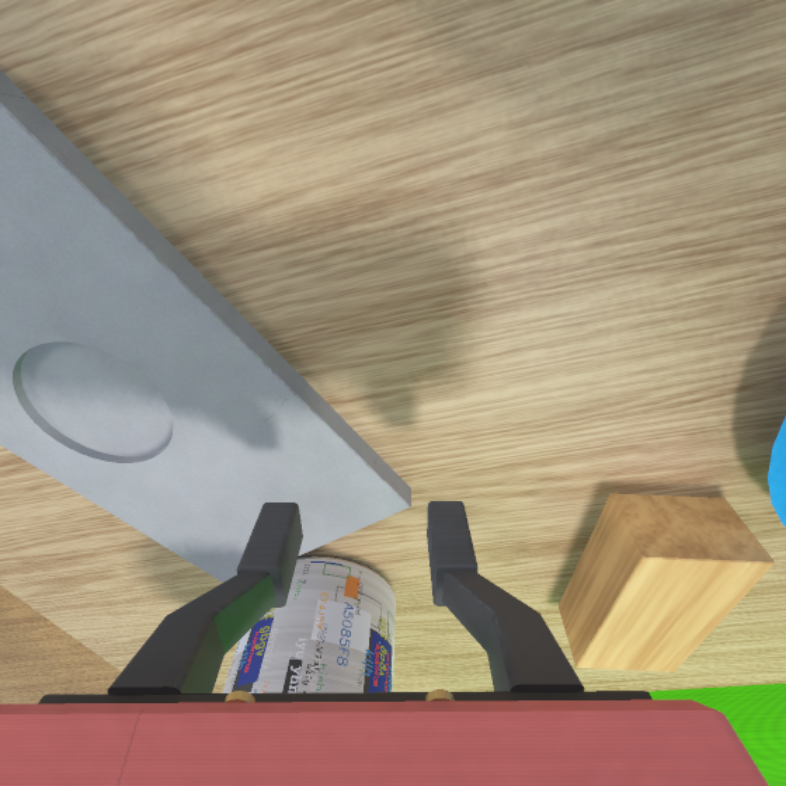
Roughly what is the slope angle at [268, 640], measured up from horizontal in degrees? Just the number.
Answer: 90
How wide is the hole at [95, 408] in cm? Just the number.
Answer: 5.3
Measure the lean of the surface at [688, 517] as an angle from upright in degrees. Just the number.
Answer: 0
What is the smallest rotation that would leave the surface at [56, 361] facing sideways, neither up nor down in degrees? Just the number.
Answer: 90
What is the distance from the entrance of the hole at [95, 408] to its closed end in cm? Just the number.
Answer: 0.4
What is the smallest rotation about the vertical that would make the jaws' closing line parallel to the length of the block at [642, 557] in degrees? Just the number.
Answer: 88
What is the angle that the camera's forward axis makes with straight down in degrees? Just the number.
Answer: 35
